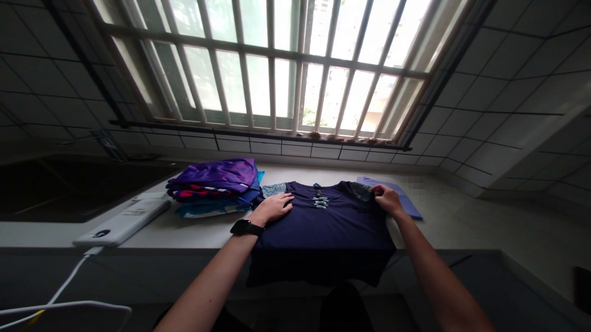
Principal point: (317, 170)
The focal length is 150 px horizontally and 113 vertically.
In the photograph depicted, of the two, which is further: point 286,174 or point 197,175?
point 286,174

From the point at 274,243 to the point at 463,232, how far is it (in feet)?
1.860

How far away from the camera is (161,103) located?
0.579m

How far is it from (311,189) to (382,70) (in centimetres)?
62.9

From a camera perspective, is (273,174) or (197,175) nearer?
(197,175)

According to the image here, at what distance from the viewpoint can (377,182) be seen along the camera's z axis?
0.647 metres

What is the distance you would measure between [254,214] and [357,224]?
289mm

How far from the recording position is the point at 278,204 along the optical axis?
0.418m

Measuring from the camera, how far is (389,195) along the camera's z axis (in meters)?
0.420

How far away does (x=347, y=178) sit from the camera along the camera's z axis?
0.692 m

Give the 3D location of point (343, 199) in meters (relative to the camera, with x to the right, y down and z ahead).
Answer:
(0.094, 0.137, 0.516)

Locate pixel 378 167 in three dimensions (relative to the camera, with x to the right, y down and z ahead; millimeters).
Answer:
(342, -21, 817)

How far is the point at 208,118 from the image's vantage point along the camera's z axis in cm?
66.5

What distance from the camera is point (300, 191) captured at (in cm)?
54.2

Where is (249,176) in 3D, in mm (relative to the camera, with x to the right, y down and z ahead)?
(-211, 25, 453)

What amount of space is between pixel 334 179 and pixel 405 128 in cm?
47.1

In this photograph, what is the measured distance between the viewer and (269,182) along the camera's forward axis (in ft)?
1.881

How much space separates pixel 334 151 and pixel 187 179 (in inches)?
23.48

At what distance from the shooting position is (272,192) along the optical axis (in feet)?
1.684

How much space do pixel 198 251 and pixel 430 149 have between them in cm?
106.7
